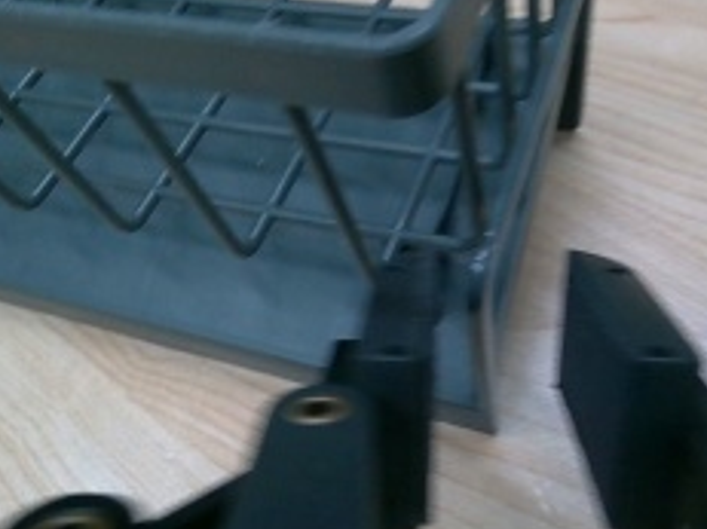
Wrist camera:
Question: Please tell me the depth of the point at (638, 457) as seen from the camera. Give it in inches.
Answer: 2.9 inches.

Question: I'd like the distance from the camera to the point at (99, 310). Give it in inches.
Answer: 7.2 inches.

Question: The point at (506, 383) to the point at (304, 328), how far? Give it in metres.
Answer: 0.048 metres.

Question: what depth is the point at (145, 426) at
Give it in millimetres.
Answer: 168 millimetres.

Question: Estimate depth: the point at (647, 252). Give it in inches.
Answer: 6.3 inches.

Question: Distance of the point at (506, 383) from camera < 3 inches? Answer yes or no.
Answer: No.

